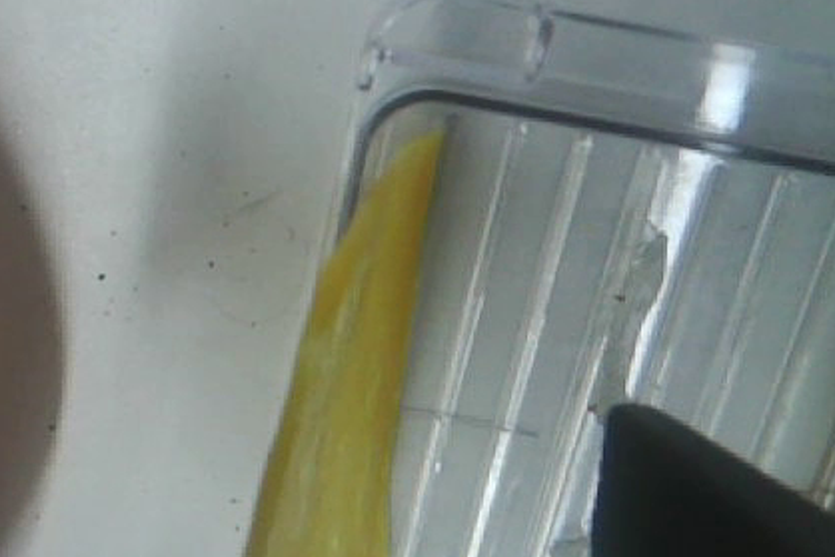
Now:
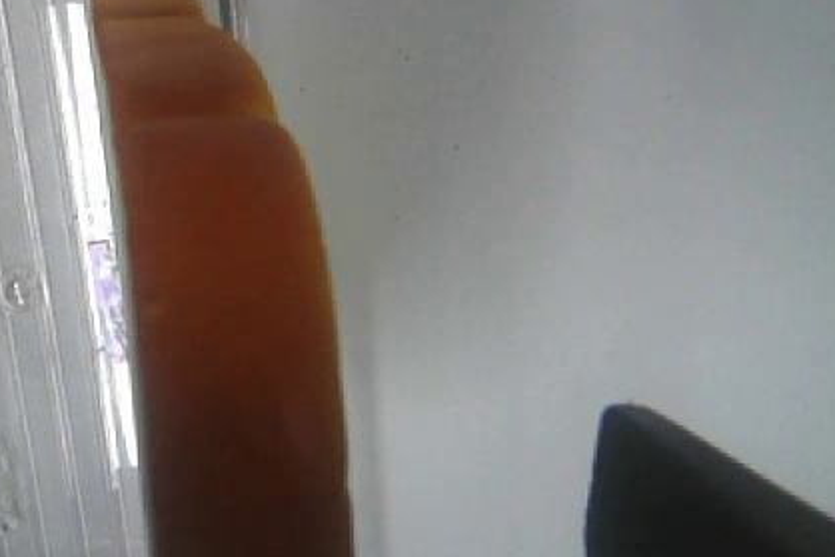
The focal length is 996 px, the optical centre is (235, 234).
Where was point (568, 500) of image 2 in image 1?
out of view
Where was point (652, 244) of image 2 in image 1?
out of view
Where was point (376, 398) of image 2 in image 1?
out of view
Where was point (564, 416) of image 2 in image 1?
out of view
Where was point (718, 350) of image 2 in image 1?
out of view
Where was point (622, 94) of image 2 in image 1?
out of view
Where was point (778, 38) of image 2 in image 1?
out of view
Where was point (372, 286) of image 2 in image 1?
out of view
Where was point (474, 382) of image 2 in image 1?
out of view
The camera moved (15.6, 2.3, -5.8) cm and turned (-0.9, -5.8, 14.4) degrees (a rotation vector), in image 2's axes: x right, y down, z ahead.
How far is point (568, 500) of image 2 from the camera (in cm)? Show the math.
Same point in image 1: out of view, so can't triangulate
Depth by eye ≈ 23.4 cm
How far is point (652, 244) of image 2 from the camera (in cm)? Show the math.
Same point in image 1: out of view, so can't triangulate
Depth by eye ≈ 21.2 cm
